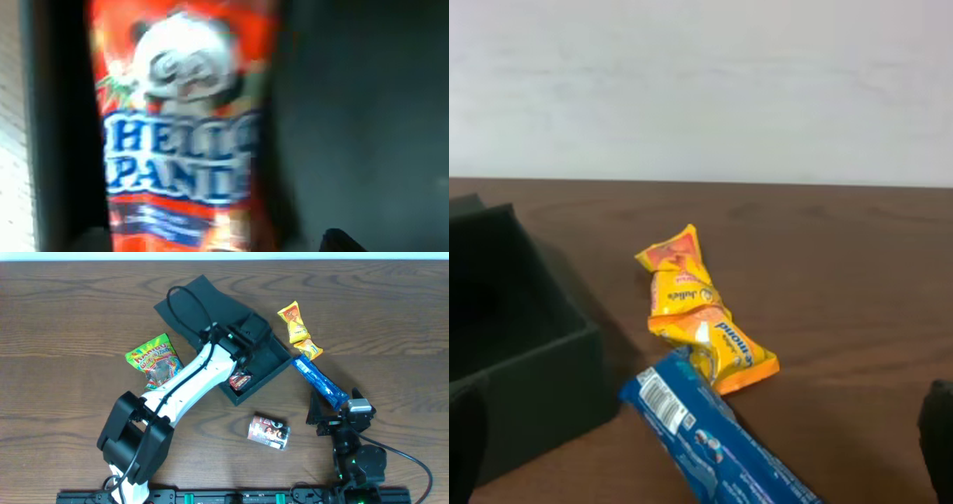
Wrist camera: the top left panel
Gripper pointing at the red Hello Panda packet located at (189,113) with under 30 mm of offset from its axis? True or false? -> true
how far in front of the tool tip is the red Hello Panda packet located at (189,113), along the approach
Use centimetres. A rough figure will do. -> around 4 cm
